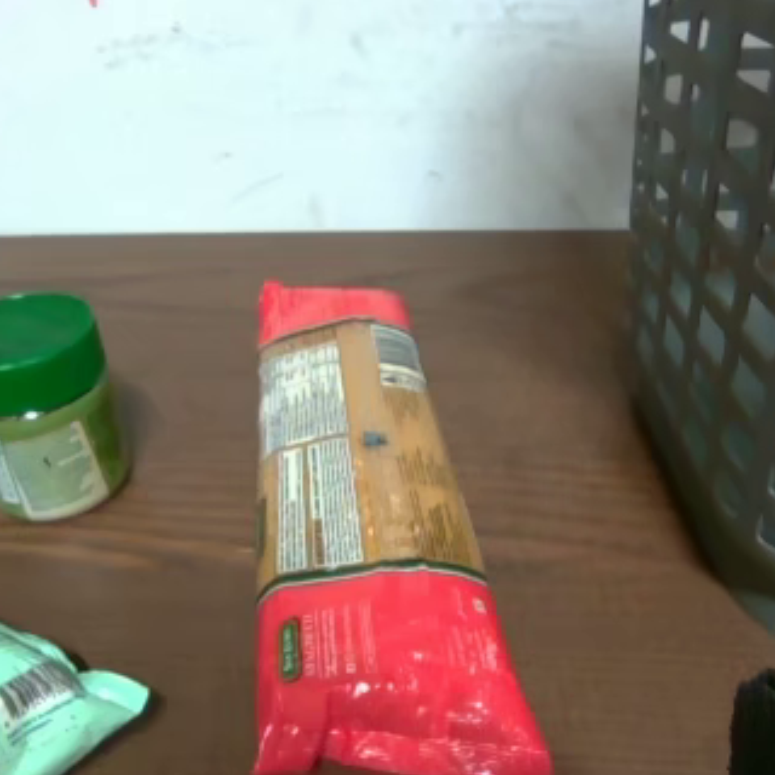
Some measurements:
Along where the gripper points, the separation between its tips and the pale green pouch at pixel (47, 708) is 10.7 cm.
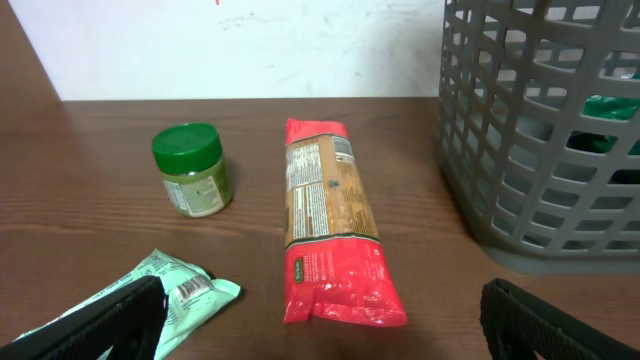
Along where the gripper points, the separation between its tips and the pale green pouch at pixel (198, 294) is 10.7 cm.
